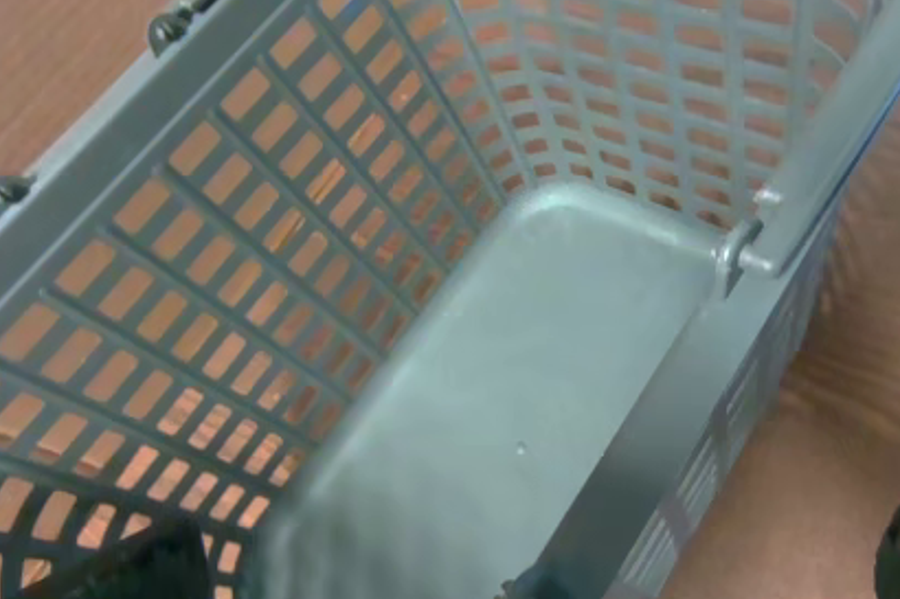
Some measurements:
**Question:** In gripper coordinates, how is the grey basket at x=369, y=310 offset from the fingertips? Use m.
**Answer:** left 0.110 metres, down 0.143 metres, forward 0.340 metres

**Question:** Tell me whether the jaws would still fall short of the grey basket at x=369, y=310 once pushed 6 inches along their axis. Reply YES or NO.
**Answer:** YES

